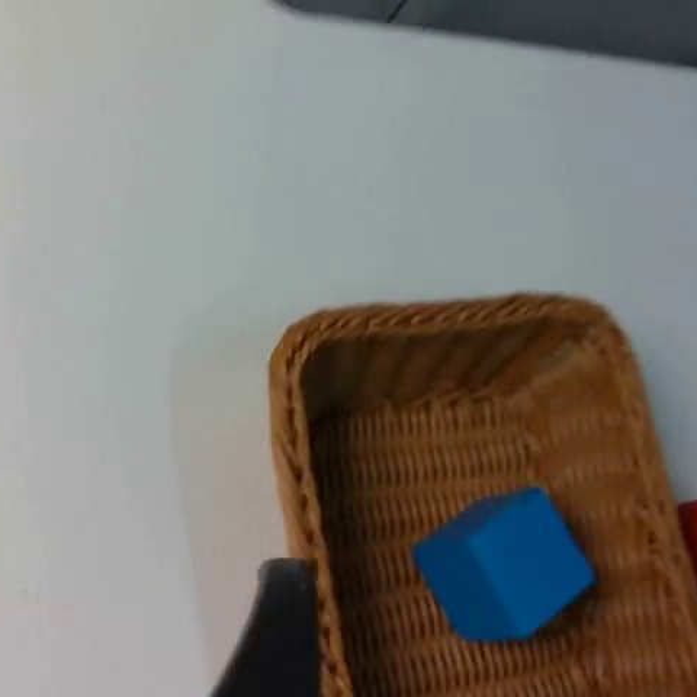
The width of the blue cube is 7.1 centimeters.
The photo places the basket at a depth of 38.6 centimeters.
